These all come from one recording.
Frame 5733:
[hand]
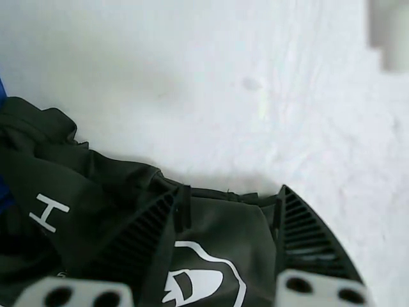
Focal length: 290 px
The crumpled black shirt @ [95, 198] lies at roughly 20 cm from the camera.
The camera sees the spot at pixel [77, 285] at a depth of 7 cm.
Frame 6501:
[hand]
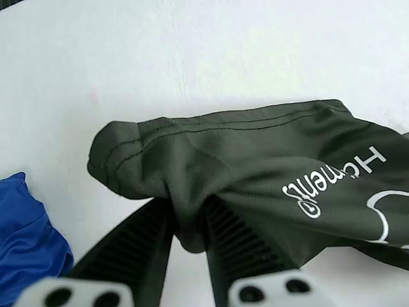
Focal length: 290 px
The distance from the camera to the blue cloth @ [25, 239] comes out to 32 cm.
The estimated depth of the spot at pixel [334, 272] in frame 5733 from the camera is 8 cm.
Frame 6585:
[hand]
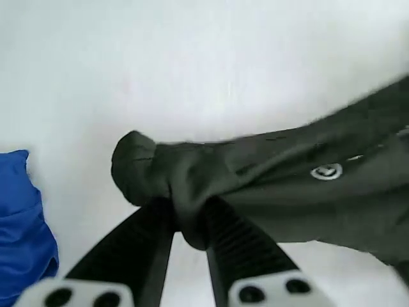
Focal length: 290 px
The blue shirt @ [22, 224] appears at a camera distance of 26 cm.
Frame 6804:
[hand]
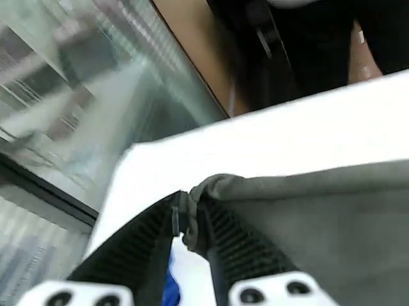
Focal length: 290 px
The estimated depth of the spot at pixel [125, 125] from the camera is 86 cm.
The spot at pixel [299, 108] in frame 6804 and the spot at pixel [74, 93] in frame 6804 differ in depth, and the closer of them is the spot at pixel [299, 108] in frame 6804.
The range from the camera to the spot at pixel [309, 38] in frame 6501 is 30 cm.
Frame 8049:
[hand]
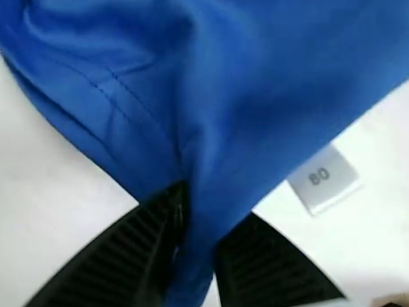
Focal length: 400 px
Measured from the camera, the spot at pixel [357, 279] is 22 cm away.
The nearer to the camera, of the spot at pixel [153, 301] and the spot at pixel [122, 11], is the spot at pixel [153, 301].
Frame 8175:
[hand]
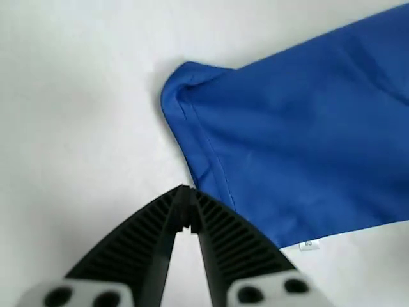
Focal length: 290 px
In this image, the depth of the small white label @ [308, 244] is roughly 23 cm.
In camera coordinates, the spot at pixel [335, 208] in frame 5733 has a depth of 20 cm.
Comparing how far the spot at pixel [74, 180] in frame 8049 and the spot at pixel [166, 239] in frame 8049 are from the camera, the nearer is the spot at pixel [166, 239] in frame 8049.
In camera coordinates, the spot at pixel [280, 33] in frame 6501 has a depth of 31 cm.
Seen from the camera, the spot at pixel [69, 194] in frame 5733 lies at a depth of 18 cm.
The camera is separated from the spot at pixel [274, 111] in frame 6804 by 55 cm.
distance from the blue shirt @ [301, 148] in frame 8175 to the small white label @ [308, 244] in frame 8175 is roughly 8 cm
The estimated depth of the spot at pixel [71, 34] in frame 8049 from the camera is 16 cm.
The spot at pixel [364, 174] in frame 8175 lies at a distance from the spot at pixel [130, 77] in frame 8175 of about 18 cm.
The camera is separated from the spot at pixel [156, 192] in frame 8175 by 22 cm.
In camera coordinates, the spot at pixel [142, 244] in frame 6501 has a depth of 10 cm.
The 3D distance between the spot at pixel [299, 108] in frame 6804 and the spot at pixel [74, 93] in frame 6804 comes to 55 cm.
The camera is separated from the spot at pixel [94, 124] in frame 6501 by 35 cm.
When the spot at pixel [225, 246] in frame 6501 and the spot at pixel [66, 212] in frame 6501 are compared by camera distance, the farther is the spot at pixel [66, 212] in frame 6501.
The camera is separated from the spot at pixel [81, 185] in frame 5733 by 19 cm.
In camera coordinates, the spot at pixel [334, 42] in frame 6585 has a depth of 27 cm.
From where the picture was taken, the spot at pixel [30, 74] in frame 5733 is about 20 cm away.
